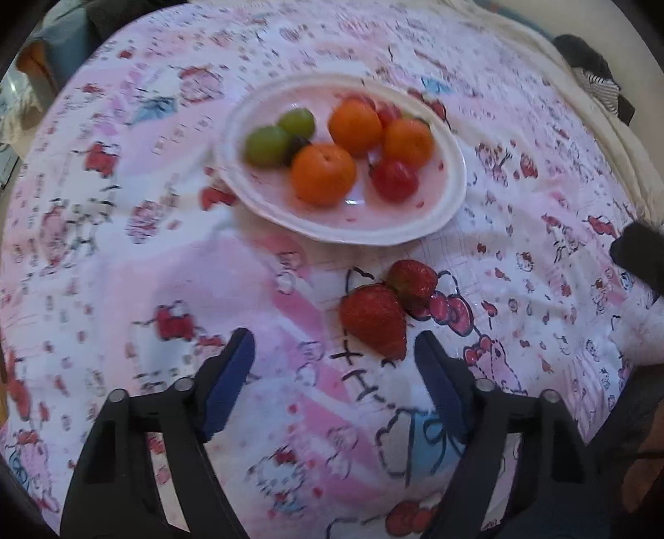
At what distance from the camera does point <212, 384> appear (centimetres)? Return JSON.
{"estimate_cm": 7.0}
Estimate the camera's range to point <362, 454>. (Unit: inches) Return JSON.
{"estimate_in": 3.8}
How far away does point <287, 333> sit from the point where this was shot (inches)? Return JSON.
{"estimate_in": 5.4}
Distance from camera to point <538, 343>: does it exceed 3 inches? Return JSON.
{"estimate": true}
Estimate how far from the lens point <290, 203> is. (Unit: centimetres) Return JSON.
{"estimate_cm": 16.3}
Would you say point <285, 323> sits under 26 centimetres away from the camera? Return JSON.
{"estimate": true}
